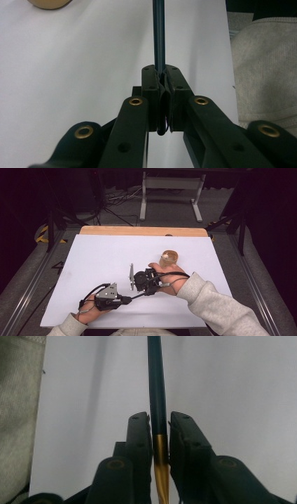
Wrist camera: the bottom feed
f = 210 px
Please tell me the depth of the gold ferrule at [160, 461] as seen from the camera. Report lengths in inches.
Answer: around 3.6 in
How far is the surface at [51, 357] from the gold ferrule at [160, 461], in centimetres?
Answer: around 14.9 cm
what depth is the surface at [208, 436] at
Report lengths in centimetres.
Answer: around 20.9 cm
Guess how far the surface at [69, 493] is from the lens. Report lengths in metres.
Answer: around 0.215 m
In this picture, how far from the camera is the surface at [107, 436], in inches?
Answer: around 8.0 in
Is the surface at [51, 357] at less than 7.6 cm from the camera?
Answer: no
